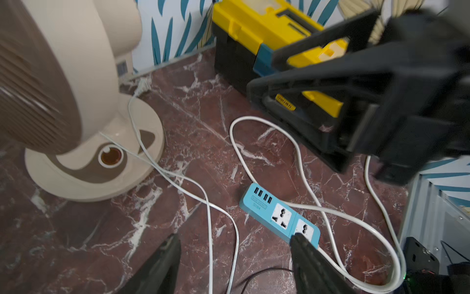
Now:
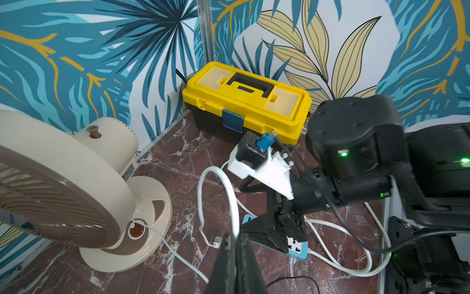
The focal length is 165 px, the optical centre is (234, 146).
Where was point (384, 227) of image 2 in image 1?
[399, 246]
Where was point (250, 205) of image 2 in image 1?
[258, 175]
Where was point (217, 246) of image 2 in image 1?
[208, 208]
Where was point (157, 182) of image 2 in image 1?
[152, 110]
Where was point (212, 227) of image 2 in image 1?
[207, 185]
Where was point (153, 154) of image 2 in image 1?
[154, 78]
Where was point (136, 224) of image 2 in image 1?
[112, 149]
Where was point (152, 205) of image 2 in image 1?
[139, 134]
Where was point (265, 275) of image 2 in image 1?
[259, 259]
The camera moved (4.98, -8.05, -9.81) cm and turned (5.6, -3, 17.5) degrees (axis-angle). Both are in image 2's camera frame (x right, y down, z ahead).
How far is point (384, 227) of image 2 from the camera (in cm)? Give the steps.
In image 1: (399, 246)
Lens distortion: small, but non-square pixels can throw off triangulation
Estimated depth ≈ 43.3 cm
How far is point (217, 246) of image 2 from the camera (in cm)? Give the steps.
In image 1: (208, 208)
Lens distortion: small, but non-square pixels can throw off triangulation
Estimated depth ≈ 40.5 cm
